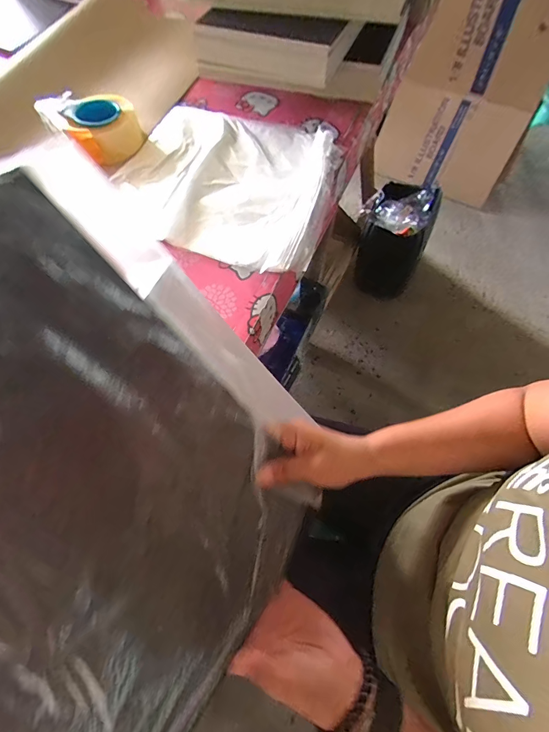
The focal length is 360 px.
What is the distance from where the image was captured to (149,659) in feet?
0.851

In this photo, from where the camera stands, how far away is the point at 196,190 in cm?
59.2

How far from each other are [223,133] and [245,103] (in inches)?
5.14

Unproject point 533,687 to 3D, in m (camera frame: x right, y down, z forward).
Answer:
(0.140, 0.173, 0.195)

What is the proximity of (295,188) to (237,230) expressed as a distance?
4.74 inches

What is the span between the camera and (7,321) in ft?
0.768

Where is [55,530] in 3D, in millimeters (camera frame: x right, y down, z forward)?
(-143, 107, 235)

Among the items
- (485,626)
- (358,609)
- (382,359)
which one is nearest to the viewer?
(485,626)

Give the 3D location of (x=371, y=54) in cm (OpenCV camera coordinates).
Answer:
(19.9, -63.9, 74.2)

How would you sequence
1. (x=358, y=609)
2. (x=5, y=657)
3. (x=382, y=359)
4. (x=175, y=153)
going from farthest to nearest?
(x=382, y=359) → (x=175, y=153) → (x=358, y=609) → (x=5, y=657)

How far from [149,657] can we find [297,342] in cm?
94.2

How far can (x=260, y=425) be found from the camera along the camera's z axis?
0.320m

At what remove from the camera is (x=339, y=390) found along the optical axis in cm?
133.6

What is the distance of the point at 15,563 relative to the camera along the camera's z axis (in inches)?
8.78

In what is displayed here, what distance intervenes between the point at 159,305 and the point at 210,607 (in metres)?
0.243

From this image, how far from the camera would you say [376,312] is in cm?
152.0

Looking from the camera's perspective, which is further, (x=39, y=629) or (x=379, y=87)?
(x=379, y=87)

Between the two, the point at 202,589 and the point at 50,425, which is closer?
the point at 50,425

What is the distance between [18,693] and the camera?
8.56 inches

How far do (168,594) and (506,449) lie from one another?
34.3cm

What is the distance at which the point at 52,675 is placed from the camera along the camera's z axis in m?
0.228

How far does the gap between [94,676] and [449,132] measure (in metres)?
2.297

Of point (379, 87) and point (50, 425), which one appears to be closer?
point (50, 425)
